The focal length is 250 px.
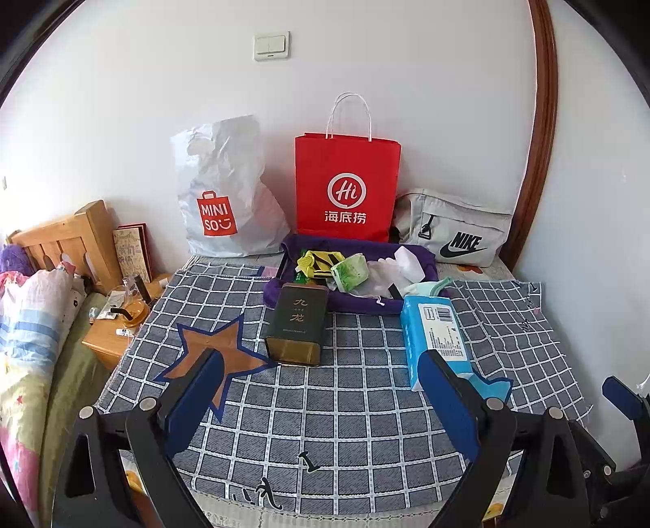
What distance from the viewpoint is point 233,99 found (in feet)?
1.589

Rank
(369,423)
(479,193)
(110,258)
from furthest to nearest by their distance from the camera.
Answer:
(110,258)
(479,193)
(369,423)

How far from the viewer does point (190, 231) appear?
0.533 m

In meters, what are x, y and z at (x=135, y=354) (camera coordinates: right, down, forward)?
(-0.321, 0.125, 0.332)

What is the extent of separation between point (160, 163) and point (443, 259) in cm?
86.1

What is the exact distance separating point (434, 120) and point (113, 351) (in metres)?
1.104

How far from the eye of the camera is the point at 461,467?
225 mm

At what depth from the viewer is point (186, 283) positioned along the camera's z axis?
0.489 m

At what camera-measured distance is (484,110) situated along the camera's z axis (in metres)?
0.465

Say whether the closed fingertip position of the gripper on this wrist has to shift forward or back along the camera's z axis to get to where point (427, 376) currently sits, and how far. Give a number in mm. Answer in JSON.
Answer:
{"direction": "back", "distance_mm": 29}

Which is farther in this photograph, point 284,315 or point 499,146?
point 499,146

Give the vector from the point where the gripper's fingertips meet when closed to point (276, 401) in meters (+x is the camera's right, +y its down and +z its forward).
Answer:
(-0.061, 0.130, 0.184)

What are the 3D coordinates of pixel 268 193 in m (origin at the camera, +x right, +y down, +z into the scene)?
(-0.116, -0.196, 0.520)

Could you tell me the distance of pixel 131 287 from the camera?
0.660 m

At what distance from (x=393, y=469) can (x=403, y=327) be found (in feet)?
0.781

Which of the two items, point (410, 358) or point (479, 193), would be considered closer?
point (410, 358)

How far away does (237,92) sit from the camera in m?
0.474

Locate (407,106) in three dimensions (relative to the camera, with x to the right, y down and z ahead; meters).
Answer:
(0.221, -0.450, 0.493)

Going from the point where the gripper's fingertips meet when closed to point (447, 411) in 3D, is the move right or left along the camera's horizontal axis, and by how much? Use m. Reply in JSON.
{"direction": "right", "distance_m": 0.050}

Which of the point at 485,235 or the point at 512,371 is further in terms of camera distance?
the point at 485,235

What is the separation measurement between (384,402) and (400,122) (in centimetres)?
62.6

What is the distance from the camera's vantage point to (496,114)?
465 mm

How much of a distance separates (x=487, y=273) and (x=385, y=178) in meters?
0.395

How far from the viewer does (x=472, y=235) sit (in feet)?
1.803

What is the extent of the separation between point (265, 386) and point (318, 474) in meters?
0.149

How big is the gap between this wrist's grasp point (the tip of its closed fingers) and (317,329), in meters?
0.218

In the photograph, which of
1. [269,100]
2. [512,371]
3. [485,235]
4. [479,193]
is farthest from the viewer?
[479,193]
